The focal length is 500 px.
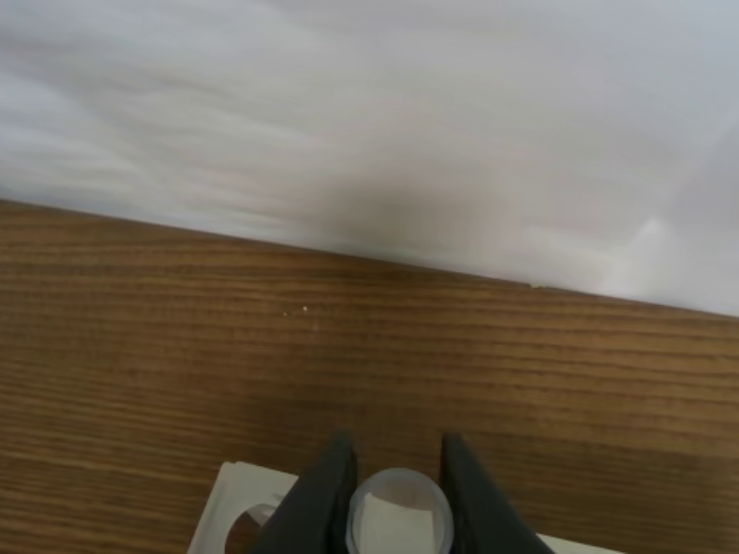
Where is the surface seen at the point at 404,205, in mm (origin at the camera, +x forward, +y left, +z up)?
(243, -17, 35)

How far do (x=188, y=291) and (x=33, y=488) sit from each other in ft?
0.341

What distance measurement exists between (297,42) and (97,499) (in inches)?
7.56

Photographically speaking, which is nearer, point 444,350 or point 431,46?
point 431,46

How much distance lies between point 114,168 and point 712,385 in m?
0.319

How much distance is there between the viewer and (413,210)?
24.4cm

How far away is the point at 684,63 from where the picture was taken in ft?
0.518

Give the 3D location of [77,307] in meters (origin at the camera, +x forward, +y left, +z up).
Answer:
(0.253, 0.144, -0.015)

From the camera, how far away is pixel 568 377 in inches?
9.24

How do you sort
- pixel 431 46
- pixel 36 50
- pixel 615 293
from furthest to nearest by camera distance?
1. pixel 615 293
2. pixel 36 50
3. pixel 431 46

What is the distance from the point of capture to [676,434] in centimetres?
22.0

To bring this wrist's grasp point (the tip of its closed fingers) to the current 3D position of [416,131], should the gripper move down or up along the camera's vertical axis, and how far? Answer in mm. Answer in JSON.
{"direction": "up", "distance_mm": 96}

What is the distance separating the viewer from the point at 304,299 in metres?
0.259

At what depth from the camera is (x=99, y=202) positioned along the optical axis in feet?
0.931

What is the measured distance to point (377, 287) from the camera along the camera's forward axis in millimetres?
263

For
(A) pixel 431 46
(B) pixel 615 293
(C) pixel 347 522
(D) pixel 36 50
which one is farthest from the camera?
(B) pixel 615 293

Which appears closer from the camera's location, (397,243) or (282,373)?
(282,373)

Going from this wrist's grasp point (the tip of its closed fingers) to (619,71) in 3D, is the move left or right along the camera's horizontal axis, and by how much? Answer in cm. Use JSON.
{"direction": "right", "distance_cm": 8.0}

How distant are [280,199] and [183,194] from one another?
53mm

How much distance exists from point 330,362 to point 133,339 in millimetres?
95

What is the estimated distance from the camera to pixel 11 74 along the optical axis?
22.4cm

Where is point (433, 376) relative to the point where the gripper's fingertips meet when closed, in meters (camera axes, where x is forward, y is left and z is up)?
(0.137, -0.025, -0.011)

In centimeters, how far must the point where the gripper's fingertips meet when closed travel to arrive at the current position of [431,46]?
14.2

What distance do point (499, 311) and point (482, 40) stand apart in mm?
135

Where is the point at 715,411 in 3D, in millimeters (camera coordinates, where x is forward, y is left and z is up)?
(227, -165, -64)

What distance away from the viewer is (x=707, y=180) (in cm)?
19.2

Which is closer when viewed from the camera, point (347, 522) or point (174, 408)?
point (347, 522)
